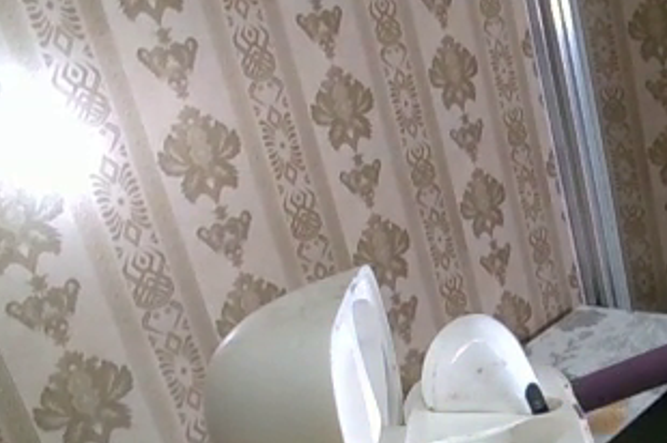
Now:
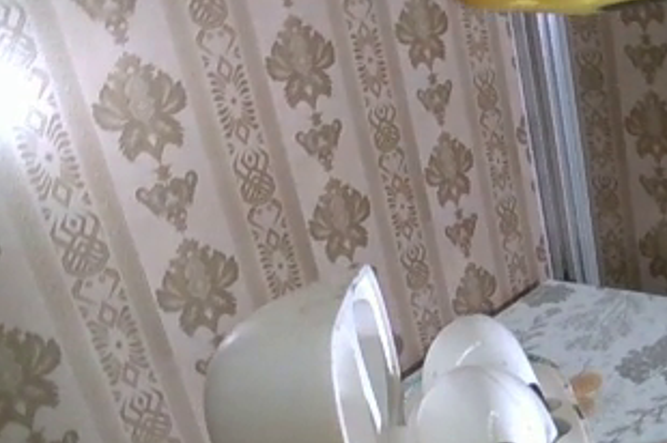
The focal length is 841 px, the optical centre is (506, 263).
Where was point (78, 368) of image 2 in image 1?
[148, 393]
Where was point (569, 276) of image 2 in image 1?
[601, 301]
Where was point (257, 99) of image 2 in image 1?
[303, 143]
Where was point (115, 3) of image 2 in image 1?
[176, 62]
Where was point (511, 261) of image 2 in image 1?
[544, 288]
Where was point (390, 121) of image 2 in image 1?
[426, 159]
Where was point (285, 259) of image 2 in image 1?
hidden
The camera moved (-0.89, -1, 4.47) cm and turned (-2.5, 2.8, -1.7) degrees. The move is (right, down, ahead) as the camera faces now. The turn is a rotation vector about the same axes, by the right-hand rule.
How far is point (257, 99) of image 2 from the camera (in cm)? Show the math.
In image 1: (303, 143)
Lens distortion: small
Corrected for the turn = (303, 143) rotated by (2.5, -2.8, 1.7) degrees = (262, 97)
Parallax in x = 262 − 257 = 5 px, too small to triangulate
Depth ≈ 64.2 cm
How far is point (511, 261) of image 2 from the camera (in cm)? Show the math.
In image 1: (544, 288)
Lens distortion: small
Corrected for the turn = (544, 288) rotated by (2.5, -2.8, 1.7) degrees = (503, 252)
Parallax in y = 252 − 261 = -9 px, too small to triangulate
Depth ≈ 90.3 cm
